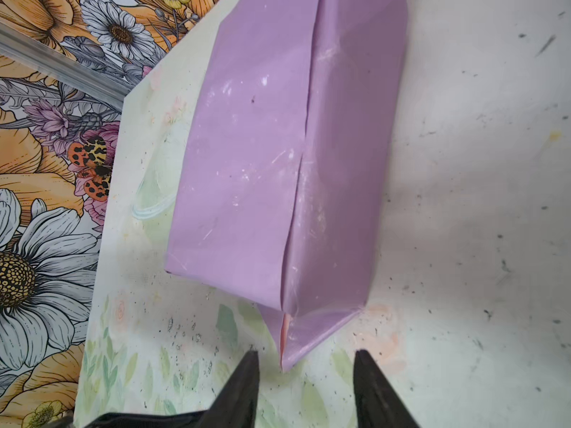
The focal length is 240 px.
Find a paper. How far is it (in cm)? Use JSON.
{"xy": [247, 167], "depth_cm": 14.2}
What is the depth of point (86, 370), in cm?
49.9
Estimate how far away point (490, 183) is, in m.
0.139
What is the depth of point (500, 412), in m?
0.124
